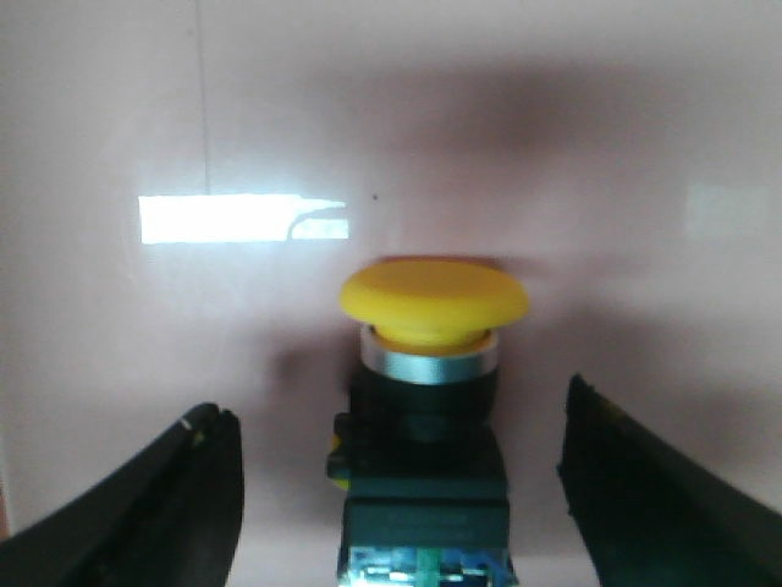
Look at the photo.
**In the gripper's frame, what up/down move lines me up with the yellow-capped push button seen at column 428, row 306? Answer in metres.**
0.03 metres up

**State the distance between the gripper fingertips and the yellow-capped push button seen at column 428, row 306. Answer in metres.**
~0.03 metres

